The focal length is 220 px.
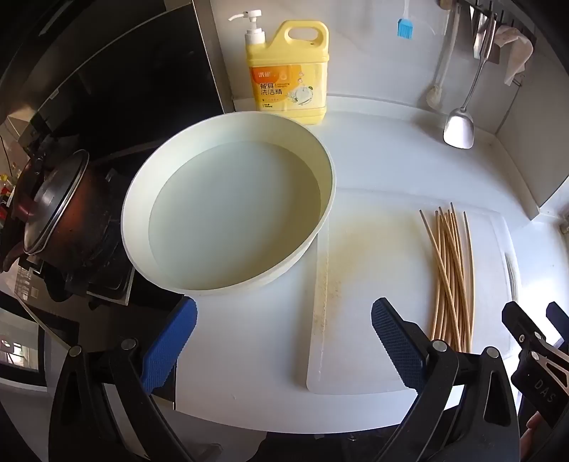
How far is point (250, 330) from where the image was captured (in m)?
0.238

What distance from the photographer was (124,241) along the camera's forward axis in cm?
21.2

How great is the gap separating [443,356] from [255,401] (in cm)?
22.3

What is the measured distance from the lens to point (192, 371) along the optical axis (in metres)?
0.216

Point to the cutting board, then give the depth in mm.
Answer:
(374, 283), 242 mm

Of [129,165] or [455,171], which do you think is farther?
[129,165]

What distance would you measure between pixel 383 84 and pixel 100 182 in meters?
0.568

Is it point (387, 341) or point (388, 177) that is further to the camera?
point (388, 177)

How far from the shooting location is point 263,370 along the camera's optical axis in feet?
0.705

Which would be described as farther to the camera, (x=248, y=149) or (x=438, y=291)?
(x=248, y=149)

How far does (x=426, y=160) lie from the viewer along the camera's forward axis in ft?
1.126

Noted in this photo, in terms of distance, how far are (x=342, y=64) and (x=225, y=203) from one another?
1.198 ft

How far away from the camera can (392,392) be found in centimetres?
18.2

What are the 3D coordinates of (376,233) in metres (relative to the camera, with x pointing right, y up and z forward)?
(0.121, 0.006, 0.271)

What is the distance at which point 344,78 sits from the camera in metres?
0.359

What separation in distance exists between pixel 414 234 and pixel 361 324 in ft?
0.478

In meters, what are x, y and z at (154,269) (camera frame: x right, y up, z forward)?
(-0.164, -0.040, 0.237)

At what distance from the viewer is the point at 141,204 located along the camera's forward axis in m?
0.278
